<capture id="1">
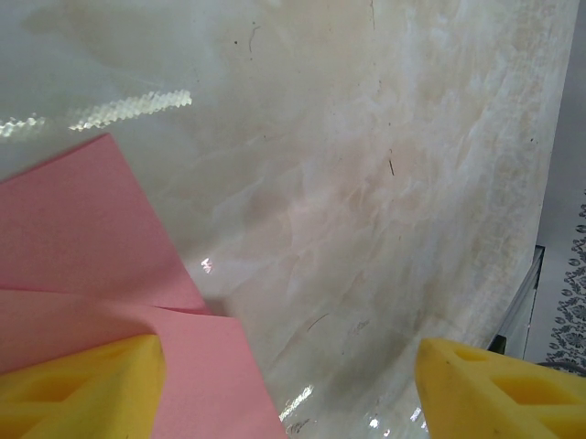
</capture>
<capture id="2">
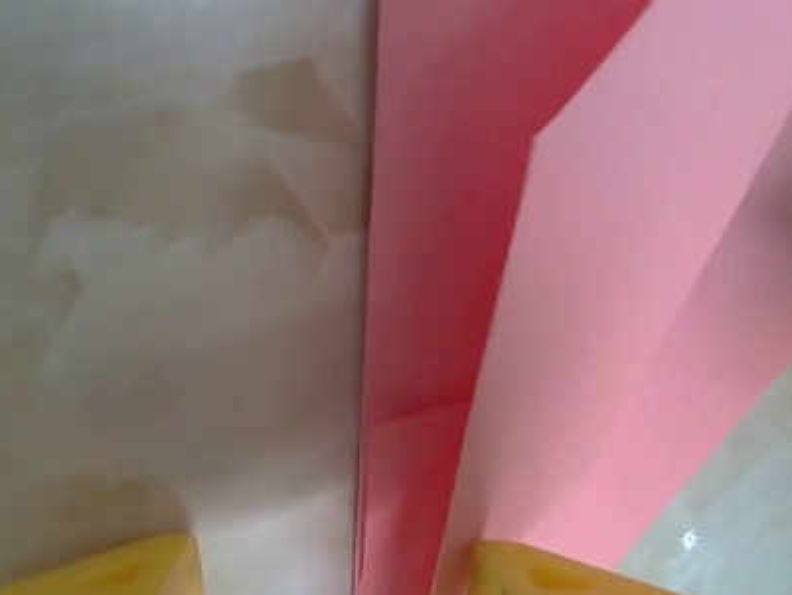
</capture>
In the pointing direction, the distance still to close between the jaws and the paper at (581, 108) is 24 mm.
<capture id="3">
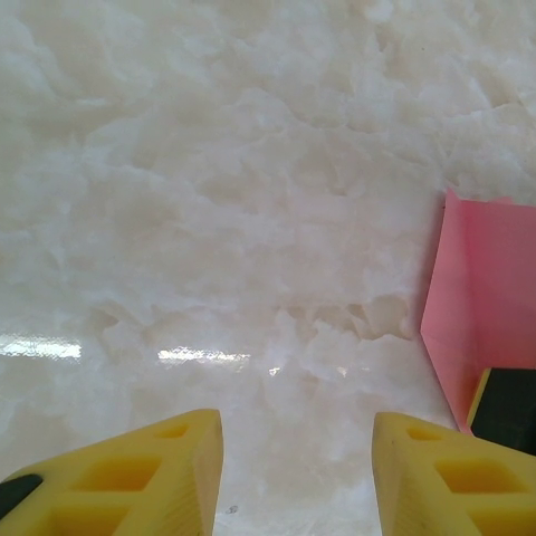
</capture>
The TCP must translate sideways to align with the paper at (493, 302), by 124 mm to the right.
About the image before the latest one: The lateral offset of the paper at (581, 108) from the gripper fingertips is 29 mm to the right.
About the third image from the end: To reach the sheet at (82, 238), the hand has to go left.
